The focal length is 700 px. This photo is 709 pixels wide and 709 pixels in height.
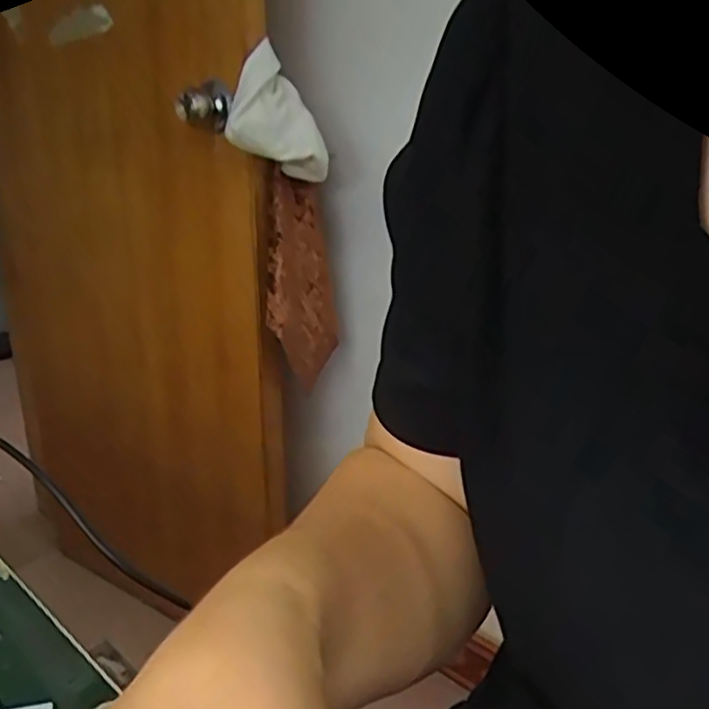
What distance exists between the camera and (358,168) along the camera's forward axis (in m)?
1.132

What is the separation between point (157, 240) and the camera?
121.0cm

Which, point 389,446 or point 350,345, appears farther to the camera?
point 350,345

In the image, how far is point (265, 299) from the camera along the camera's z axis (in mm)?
1043

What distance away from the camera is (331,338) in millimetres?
1155

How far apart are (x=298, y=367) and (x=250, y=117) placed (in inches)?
15.31

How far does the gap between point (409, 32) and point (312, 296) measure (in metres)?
0.457

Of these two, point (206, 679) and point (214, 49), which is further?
point (214, 49)

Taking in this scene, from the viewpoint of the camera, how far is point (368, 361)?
1194 mm

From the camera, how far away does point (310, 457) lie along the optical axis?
3.804 feet

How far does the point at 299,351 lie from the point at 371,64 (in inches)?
18.53

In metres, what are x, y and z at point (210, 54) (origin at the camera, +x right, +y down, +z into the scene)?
(-0.205, -0.428, 0.993)

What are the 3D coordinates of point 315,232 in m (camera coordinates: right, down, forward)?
(-0.061, -0.192, 1.098)

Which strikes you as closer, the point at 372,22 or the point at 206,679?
the point at 206,679

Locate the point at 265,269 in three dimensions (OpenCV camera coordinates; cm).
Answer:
(-13.1, -12.5, 102.2)

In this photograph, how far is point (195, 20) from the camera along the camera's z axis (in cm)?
100.8

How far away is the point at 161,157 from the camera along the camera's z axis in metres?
1.187

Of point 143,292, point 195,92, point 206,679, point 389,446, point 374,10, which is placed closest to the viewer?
point 206,679

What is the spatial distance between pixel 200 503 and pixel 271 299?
0.418 m

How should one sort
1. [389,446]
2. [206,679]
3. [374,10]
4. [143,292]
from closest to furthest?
[206,679]
[389,446]
[374,10]
[143,292]

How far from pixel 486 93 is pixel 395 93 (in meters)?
0.965

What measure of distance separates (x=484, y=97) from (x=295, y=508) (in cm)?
99.6

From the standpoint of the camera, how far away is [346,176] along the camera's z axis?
1122 mm
